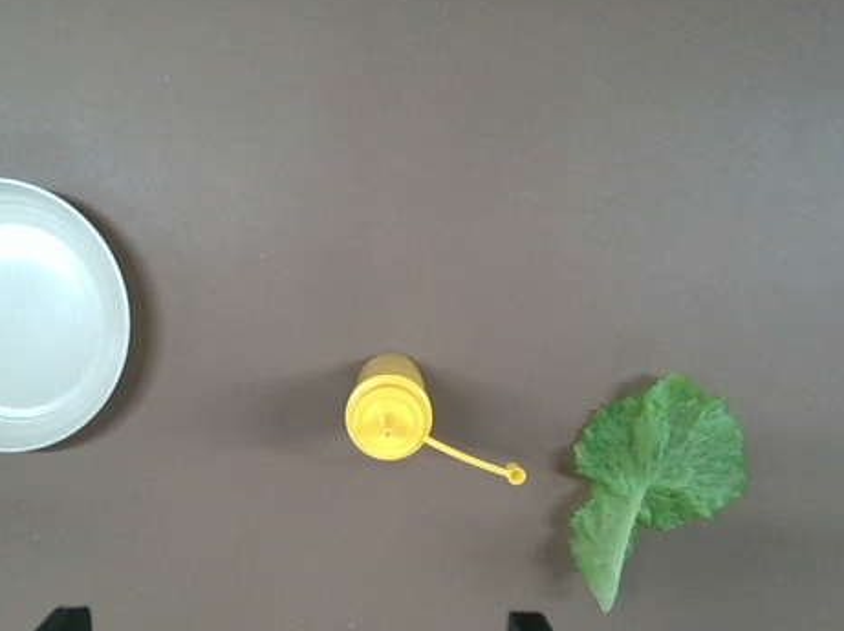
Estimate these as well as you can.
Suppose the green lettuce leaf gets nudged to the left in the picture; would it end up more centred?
Yes.
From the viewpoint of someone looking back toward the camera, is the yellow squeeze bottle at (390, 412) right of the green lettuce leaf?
Yes.
